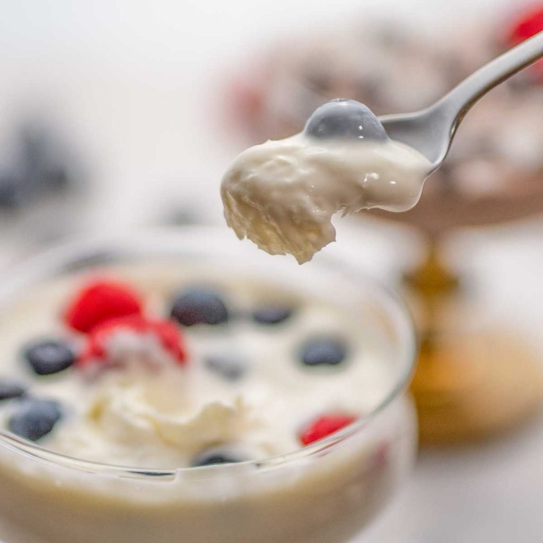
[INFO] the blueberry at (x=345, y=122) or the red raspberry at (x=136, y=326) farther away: the red raspberry
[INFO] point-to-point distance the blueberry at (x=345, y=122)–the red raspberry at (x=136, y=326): 7.1 centimeters
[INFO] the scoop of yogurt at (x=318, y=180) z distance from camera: 24.0 centimeters
